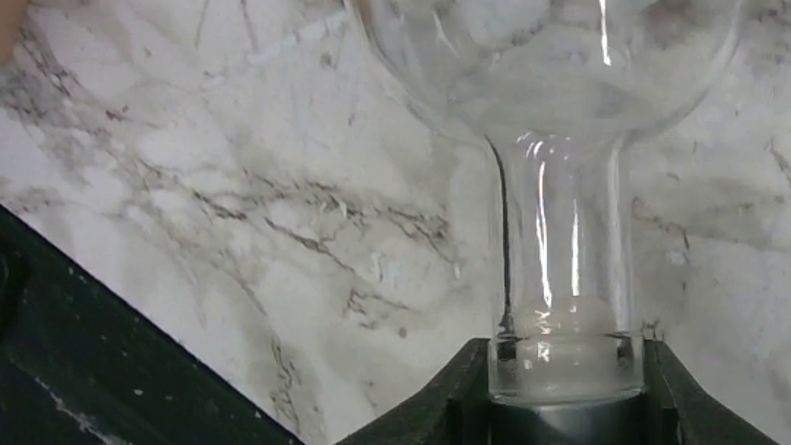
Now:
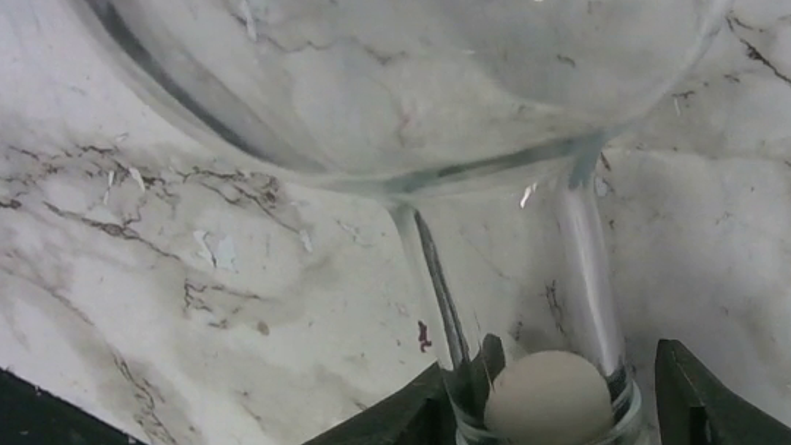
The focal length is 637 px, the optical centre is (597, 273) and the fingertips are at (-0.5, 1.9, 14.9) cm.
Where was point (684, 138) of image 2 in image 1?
[743, 234]
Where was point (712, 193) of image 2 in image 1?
[757, 273]
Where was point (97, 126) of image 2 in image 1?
[326, 170]
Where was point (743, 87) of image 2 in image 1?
[785, 206]
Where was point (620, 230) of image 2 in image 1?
[690, 290]
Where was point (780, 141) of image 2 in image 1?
out of view
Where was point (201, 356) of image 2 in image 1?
[344, 349]
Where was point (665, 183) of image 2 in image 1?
[726, 262]
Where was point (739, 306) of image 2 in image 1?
[765, 356]
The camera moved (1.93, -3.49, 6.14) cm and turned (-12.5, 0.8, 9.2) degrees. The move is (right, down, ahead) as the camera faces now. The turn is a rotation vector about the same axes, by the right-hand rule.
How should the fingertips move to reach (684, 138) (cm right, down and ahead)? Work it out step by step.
In image 1: (743, 234)
Lens distortion: small
With the camera's turn undone = (743, 234) rotated by (12.5, -0.8, -9.2) degrees = (720, 68)
Disparity in y = 68 − 138 = -70 px
Pixels from centre = 68 − 273 = -205 px
Depth = (focal length × move down − pixels from centre × move ahead) ÷ disparity = (637 × (-3.49) − (-205) × 6.14) ÷ (-70) = (-2223.13 − (-1258.7)) ÷ (-70) = -964.43 ÷ (-70) = 13.8 cm
Right of the camera = (x − centre x) × depth ÷ focal length = (684 − 597) × 13.8 ÷ 637 = 1.9 cm
Down from the camera = (y − centre y) × depth ÷ focal length = (138 − 273) × 13.8 ÷ 637 = -2.9 cm
Offset = (right, down, depth) − fingertips = (1.9, -2.9, 13.8) − (-0.5, 1.9, 14.9) = (2.4, -4.8, -1.1) cm
Between the fingers? no
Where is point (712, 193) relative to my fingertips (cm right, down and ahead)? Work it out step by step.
In image 1: (757, 273)
Lens distortion: small
With the camera's turn undone = (757, 273) rotated by (12.5, -0.8, -9.2) degrees = (739, 107)
Disparity in y = 107 − 193 = -86 px
Pixels from centre = 107 − 273 = -166 px
Depth = (focal length × move down − pixels from centre × move ahead) ÷ disparity = (637 × (-3.49) − (-166) × 6.14) ÷ (-86) = (-2223.13 − (-1019.24)) ÷ (-86) = -1203.89 ÷ (-86) = 14.0 cm
Right of the camera = (x − centre x) × depth ÷ focal length = (712 − 597) × 14.0 ÷ 637 = 2.5 cm
Down from the camera = (y − centre y) × depth ÷ focal length = (193 − 273) × 14.0 ÷ 637 = -1.8 cm
Offset = (right, down, depth) − fingertips = (2.5, -1.8, 14.0) − (-0.5, 1.9, 14.9) = (3.0, -3.7, -0.9) cm
Between the fingers? no
